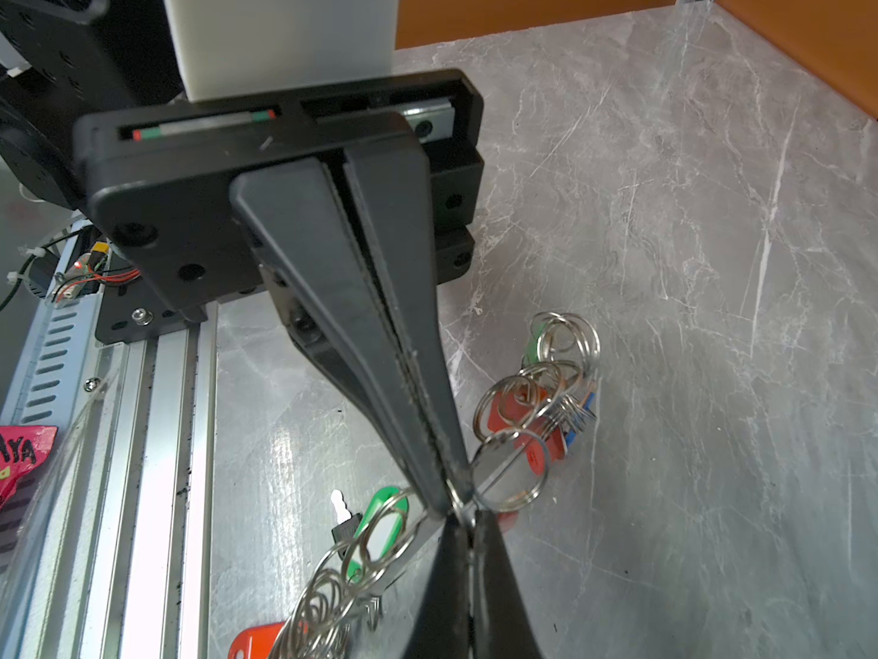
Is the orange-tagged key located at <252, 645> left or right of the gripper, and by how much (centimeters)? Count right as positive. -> -11.0
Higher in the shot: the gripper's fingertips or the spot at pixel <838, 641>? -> the gripper's fingertips
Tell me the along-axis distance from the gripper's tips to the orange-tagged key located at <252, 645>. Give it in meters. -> 0.049
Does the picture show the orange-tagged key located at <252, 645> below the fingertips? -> yes
